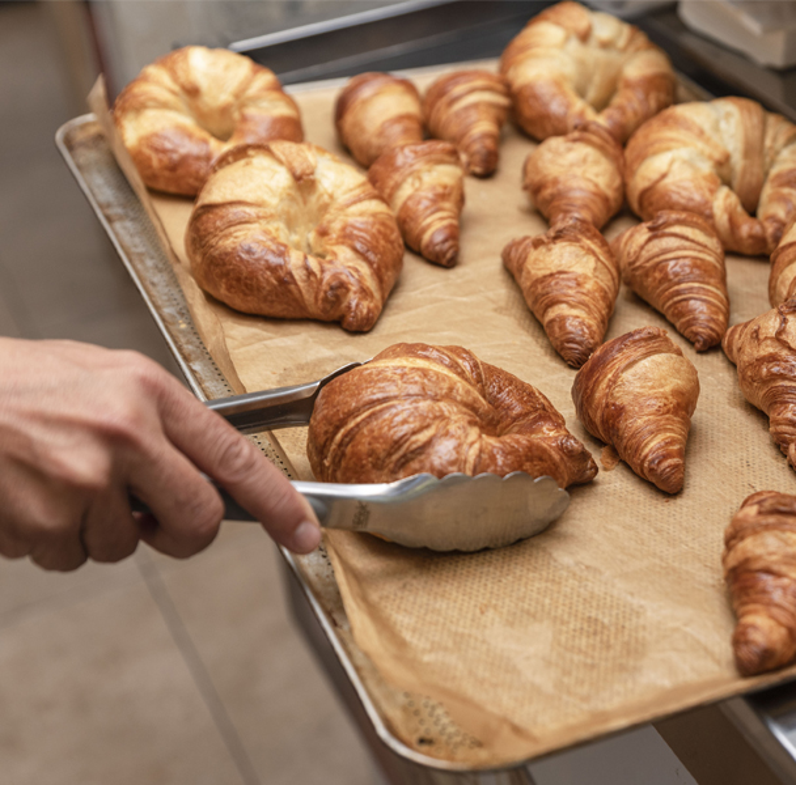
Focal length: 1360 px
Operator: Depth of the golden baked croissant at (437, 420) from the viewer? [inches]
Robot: ~24in
